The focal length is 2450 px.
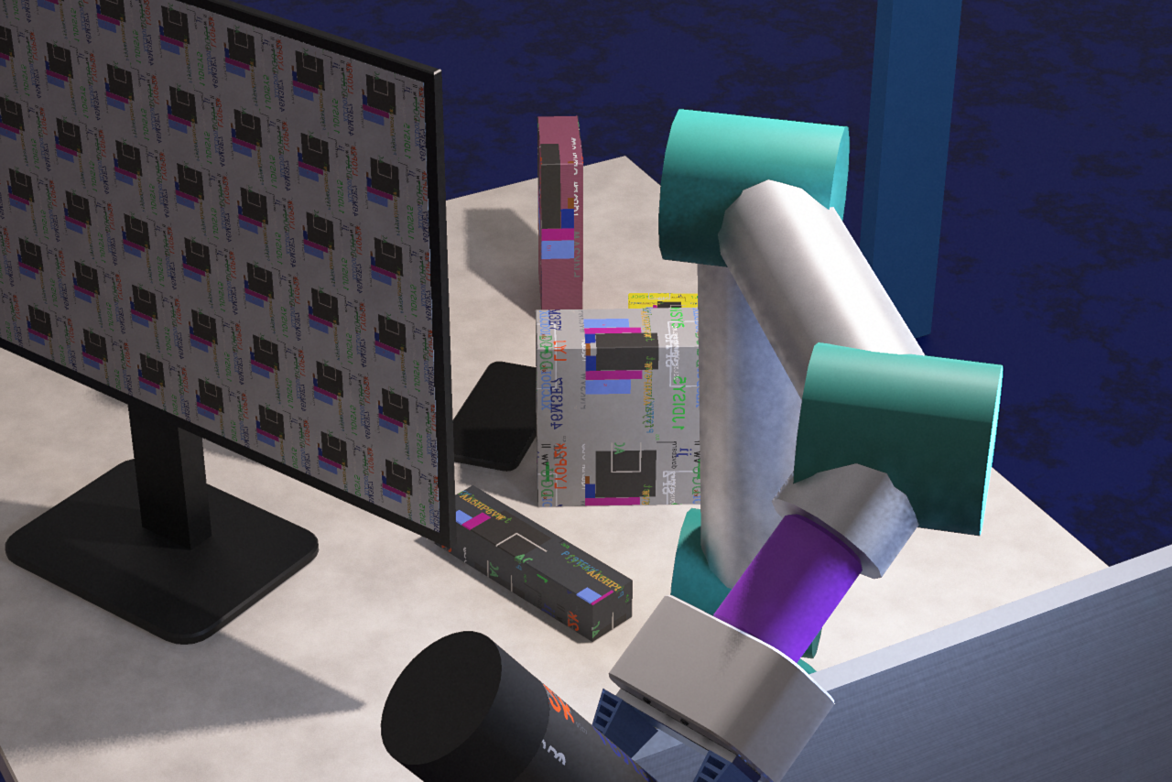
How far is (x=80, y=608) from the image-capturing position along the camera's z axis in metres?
1.958

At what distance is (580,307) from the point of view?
2.313 metres

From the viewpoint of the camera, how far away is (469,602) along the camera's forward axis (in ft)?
6.450

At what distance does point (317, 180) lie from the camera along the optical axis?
169.6 centimetres

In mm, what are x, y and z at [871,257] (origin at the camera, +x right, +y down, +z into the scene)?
(439, -205, 3780)

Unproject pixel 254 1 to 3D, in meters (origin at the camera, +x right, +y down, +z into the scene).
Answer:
(-0.675, -0.793, 4.991)

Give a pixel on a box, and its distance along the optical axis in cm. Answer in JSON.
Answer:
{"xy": [539, 566], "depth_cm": 194.4}

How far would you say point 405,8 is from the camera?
16.285 ft

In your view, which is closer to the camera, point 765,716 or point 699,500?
point 765,716

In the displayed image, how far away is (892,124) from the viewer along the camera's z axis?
3.657 m

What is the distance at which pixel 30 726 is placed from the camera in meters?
1.839

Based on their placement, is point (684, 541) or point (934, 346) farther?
point (934, 346)

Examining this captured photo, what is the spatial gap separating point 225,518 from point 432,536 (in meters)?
0.310

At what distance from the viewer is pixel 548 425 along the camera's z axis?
203.0cm

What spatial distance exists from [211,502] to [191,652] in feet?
0.612

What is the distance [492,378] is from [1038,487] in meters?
1.542

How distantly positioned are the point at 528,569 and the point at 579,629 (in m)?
0.063
